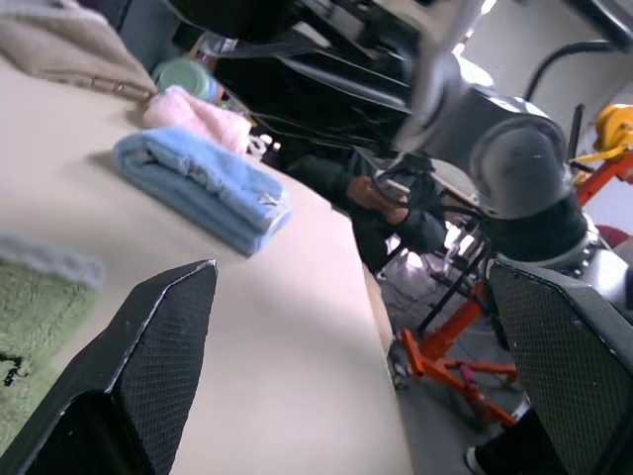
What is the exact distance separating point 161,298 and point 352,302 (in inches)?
12.81

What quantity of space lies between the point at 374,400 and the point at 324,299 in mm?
114

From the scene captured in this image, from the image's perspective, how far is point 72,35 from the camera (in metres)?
0.477

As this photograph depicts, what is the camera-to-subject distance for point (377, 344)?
336mm

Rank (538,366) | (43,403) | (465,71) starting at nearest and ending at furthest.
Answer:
(43,403) < (538,366) < (465,71)

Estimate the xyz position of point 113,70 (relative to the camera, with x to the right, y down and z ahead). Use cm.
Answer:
(-26.4, -22.2, 50.2)

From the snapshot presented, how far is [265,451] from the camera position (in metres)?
0.179

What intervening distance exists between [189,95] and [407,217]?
0.852 meters

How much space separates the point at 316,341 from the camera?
0.289m

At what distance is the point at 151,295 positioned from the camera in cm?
7.4

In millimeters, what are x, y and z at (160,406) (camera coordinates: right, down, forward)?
(-27, 29, 68)

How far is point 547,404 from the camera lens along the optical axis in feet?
0.249

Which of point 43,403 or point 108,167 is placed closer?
point 43,403

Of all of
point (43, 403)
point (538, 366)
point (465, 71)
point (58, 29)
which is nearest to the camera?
point (43, 403)

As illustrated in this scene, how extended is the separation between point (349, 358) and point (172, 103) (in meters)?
0.390

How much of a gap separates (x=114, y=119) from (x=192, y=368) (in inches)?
17.94

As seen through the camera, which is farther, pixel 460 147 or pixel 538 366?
pixel 460 147

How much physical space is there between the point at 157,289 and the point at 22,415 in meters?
0.104

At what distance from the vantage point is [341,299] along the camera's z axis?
14.95 inches

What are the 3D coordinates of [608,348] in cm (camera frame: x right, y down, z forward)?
(4.7, 1.7, 6.2)

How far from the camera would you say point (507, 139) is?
8.76 inches

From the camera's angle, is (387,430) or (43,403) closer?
(43,403)

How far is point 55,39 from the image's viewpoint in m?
0.464
